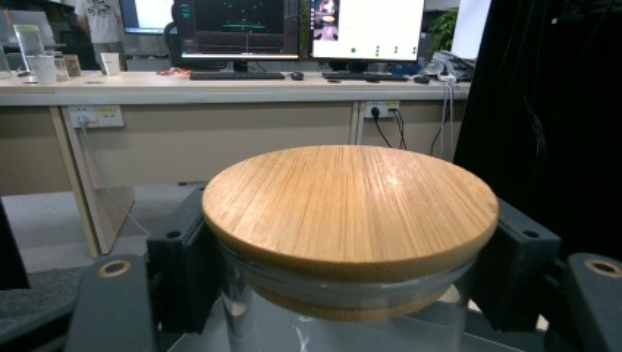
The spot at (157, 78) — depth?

141cm

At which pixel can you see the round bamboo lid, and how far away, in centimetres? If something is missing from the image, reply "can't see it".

(349, 210), 7cm

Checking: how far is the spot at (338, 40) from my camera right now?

165cm

